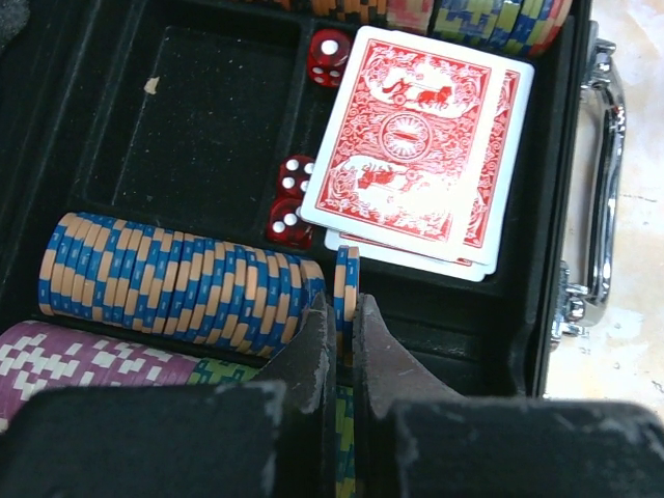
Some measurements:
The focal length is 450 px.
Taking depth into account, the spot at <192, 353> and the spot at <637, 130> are 22.4 centimeters apart.
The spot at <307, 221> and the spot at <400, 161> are 4.4 centimeters apart.
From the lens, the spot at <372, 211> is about 17.3 centimeters away.
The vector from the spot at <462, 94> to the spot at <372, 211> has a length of 6.1 centimeters.
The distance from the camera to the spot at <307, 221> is 17.5 centimeters.
